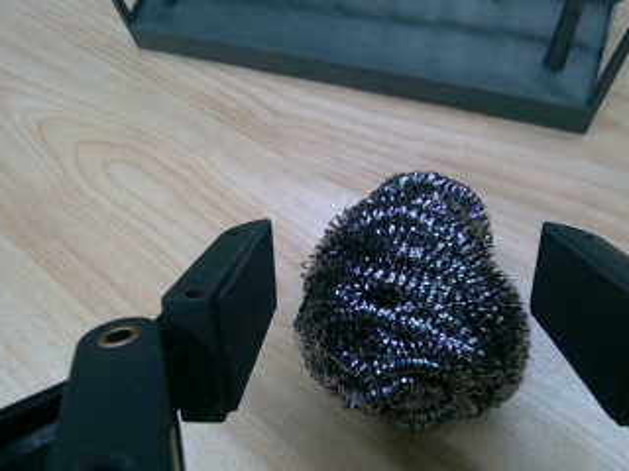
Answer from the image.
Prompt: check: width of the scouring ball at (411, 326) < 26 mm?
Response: No

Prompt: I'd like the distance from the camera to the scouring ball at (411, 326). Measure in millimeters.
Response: Looks like 87 mm.

